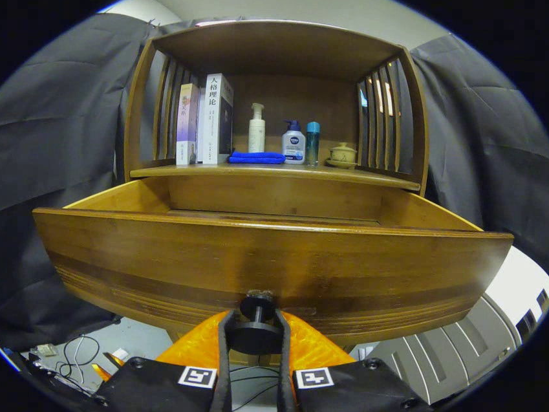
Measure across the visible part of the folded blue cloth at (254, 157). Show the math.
True size ≈ 13.8 cm
Endpoints: (227, 157), (285, 158)
Apparent size = √((285 − 227)² + (158 − 157)²) = 58 px
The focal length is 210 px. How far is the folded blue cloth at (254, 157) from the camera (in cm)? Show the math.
Depth = focal length × true size ÷ apparent size = 210 × 13.8 ÷ 58 = 50.0 cm
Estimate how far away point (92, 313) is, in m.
0.757
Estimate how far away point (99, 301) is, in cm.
18.2
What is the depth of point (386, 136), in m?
0.390
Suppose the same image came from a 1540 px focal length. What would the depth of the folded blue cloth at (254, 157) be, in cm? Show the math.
Depth = focal length × true size ÷ apparent size = 1540 × 13.8 ÷ 58 = 366.4 cm
